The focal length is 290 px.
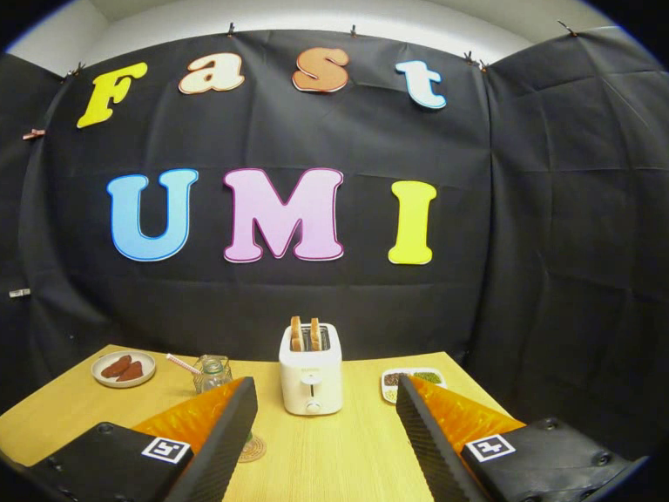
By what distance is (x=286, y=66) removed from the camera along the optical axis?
31.49 inches

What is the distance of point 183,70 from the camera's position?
73.7cm

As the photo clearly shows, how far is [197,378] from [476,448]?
60.9 centimetres

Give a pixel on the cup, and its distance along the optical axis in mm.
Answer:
(212, 372), 520 mm

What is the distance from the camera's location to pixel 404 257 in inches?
34.71

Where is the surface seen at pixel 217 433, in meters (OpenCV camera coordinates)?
(-0.043, 0.077, 0.078)

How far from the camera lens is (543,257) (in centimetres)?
74.2

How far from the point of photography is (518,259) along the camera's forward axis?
83.4 centimetres

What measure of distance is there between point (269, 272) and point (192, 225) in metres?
0.284

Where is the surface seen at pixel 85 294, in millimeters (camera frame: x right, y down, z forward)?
(-892, 161, 722)

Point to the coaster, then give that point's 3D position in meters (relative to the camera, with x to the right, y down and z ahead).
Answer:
[253, 448], at (-0.143, 0.398, 0.373)

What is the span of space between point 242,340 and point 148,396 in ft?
1.189

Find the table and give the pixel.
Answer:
(323, 489)

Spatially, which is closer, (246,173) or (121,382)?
(121,382)

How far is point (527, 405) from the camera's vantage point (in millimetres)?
679

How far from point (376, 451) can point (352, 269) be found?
0.580 metres

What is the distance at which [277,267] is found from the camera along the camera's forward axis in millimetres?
809

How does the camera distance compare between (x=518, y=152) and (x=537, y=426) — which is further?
(x=518, y=152)

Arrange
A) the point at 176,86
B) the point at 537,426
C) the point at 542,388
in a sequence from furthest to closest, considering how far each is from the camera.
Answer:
the point at 176,86
the point at 542,388
the point at 537,426

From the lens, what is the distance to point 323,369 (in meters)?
0.481

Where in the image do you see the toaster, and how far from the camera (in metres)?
(313, 369), 0.478 metres
